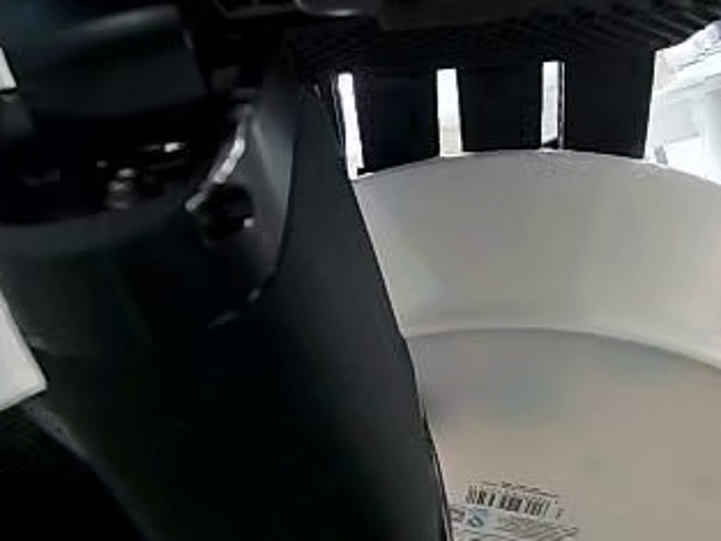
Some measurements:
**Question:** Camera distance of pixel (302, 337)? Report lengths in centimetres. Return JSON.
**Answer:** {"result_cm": 6.4}

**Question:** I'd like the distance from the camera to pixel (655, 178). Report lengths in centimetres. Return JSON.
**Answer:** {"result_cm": 10.2}

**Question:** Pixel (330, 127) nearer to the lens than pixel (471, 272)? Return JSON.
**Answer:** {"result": true}

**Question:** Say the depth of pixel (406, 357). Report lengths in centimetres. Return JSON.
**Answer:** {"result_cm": 8.3}

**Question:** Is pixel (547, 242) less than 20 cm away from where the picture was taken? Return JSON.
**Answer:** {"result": true}

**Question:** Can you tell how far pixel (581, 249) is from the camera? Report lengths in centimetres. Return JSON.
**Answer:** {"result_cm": 10.0}

